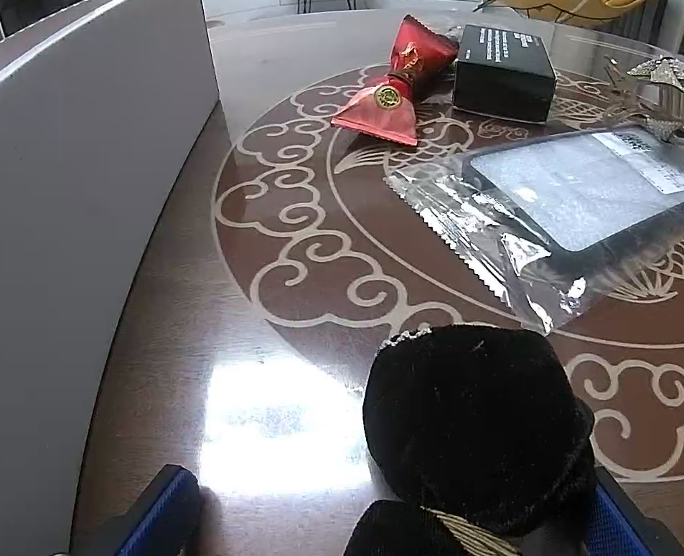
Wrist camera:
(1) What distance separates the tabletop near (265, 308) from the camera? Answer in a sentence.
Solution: From the viewpoint of this photo, the tabletop near (265, 308) is 15.5 cm away.
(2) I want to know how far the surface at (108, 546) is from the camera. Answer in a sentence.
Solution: The camera sees the surface at (108, 546) at a depth of 6.8 cm.
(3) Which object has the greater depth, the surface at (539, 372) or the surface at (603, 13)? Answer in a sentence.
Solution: In this photo, of the surface at (539, 372) and the surface at (603, 13), the more distant one is the surface at (603, 13).
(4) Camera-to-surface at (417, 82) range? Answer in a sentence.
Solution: The surface at (417, 82) lies at roughly 24.1 cm from the camera.
